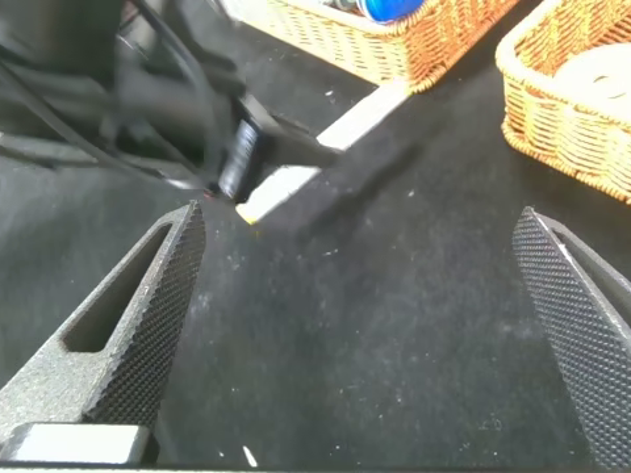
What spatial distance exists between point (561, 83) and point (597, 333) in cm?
19.9

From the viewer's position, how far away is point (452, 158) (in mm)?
316

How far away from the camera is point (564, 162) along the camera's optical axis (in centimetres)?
26.8

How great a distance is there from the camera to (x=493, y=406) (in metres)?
0.222

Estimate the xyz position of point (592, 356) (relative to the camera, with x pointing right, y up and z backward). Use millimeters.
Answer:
(57, -25, -85)

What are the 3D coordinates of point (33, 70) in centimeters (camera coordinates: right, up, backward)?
(-12.3, 7.3, -18.9)

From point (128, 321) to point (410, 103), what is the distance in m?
0.328

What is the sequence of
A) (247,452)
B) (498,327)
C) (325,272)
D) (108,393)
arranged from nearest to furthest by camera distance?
(108,393), (498,327), (247,452), (325,272)

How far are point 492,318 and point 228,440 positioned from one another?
0.184 metres

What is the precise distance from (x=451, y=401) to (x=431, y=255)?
0.093 meters

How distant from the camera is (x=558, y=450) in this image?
0.201 m

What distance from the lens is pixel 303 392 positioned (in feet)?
0.891

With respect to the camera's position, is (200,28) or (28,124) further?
(200,28)

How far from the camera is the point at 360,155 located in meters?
0.356

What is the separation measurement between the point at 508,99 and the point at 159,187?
13.29 inches

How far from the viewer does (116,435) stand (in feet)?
0.218

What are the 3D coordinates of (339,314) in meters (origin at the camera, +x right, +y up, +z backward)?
(0.017, -0.053, -0.289)

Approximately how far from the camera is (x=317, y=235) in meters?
0.332

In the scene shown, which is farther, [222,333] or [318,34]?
[318,34]

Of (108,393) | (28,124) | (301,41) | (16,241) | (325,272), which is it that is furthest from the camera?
(16,241)

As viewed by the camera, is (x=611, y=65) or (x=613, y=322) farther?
(x=611, y=65)

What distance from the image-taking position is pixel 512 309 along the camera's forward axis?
0.799 feet

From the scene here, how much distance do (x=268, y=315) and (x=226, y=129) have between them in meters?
0.143
